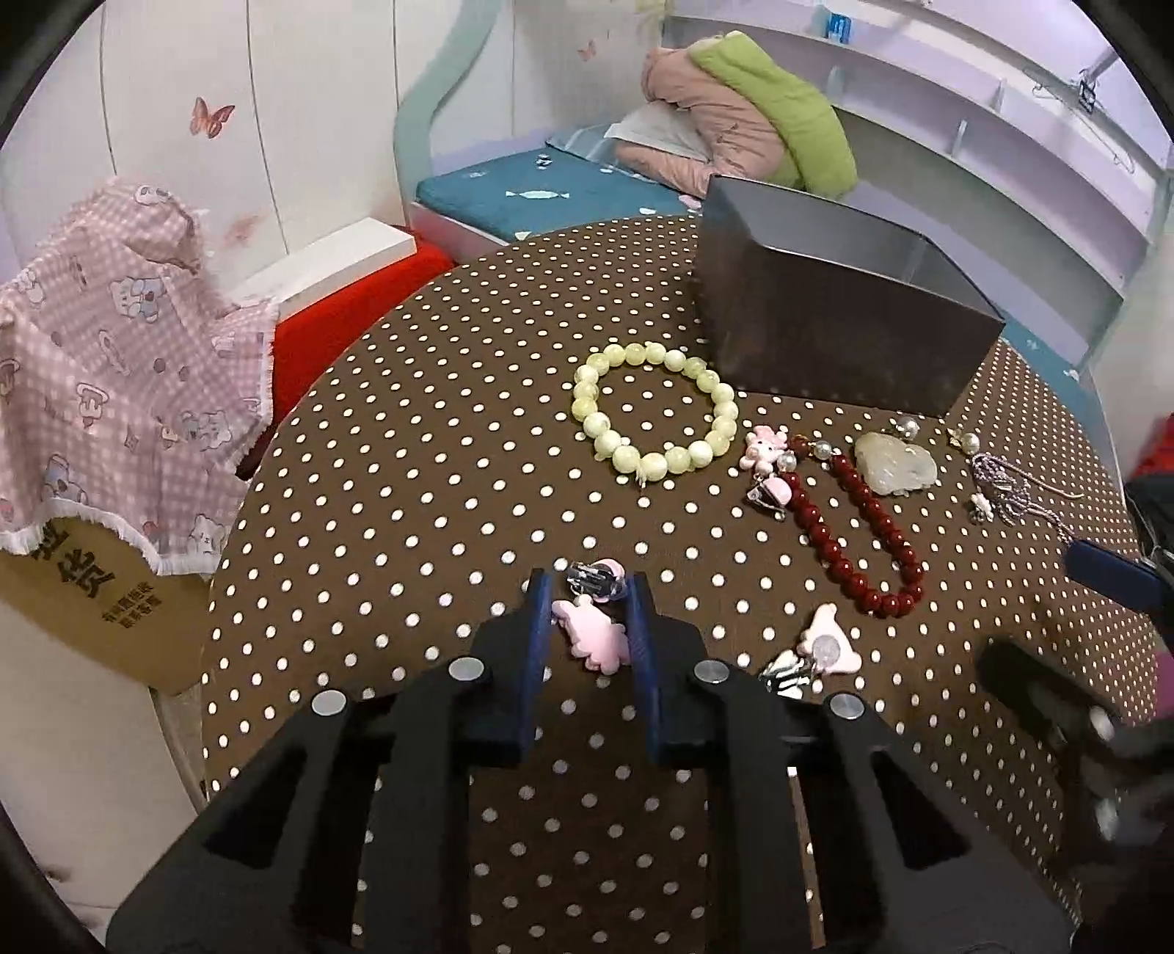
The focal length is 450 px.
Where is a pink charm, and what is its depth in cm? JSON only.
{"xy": [596, 641], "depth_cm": 11.8}
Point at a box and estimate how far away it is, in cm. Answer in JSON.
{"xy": [821, 299], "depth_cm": 14.4}
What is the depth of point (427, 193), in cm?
104.4
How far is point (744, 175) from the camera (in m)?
0.939
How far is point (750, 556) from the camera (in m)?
0.139
